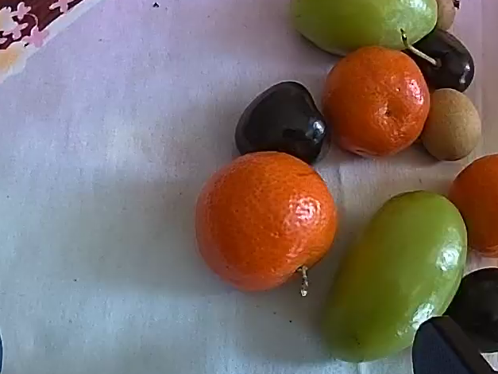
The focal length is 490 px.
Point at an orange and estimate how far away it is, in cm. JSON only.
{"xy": [266, 220], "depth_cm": 12.5}
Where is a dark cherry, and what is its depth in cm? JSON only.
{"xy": [283, 119], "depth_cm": 15.0}
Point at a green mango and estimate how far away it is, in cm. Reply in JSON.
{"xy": [398, 278], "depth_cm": 12.5}
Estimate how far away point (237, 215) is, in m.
0.127
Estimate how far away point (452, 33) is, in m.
0.185
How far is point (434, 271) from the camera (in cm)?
12.6
